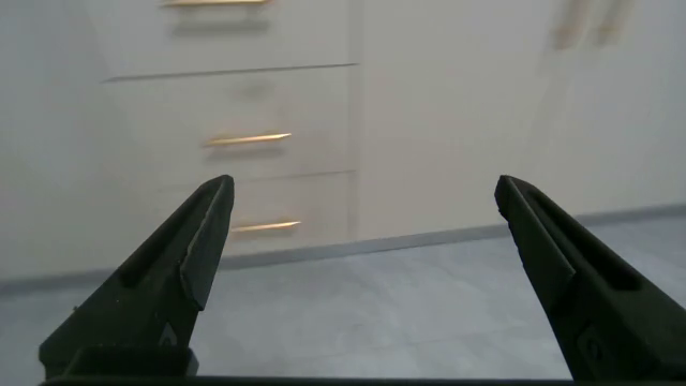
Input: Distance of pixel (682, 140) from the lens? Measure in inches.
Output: 35.6 inches
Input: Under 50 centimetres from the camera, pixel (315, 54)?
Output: no
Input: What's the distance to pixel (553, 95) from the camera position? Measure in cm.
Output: 77.8 centimetres
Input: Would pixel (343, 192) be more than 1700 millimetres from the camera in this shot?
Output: no
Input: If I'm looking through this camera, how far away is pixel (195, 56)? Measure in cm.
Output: 57.7 centimetres
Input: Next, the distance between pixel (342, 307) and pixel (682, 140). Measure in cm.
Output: 97.9 centimetres
